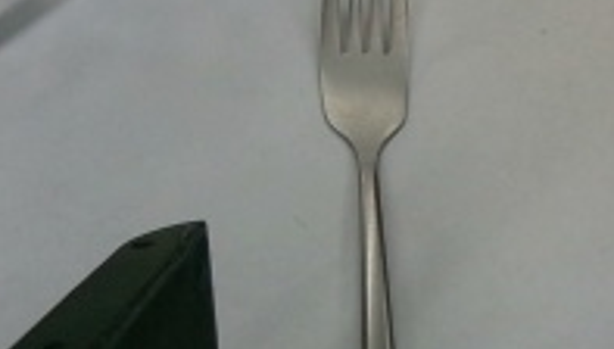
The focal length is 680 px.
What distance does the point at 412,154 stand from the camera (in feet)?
0.59

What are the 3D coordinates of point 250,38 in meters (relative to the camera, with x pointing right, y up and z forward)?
(-0.014, 0.037, 0.191)

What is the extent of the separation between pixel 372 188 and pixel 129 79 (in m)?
0.07

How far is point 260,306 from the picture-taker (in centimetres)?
16.7

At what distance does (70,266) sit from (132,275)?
0.10 m

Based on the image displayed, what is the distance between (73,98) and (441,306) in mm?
109

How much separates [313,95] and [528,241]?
0.07m

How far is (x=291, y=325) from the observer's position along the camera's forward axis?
0.543 feet

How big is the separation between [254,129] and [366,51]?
0.125ft

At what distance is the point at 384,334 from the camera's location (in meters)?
0.16

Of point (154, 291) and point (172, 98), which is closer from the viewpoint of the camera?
point (154, 291)

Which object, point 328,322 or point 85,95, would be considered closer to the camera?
point 328,322

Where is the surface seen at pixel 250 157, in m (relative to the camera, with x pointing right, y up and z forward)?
(-0.014, 0.004, 0.180)

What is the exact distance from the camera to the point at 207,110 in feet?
0.60

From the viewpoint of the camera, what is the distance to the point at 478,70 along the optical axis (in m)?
0.19

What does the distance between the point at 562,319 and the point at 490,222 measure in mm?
31

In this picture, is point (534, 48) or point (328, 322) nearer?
point (328, 322)

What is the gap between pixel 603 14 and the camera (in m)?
0.19

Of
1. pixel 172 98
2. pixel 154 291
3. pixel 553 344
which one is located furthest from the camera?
pixel 172 98

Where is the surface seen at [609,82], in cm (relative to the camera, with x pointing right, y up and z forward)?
(8.7, 2.7, 18.5)

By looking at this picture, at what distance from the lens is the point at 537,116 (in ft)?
0.60

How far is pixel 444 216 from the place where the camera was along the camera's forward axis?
174 millimetres

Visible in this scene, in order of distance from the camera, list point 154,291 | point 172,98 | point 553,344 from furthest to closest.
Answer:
point 172,98 → point 553,344 → point 154,291
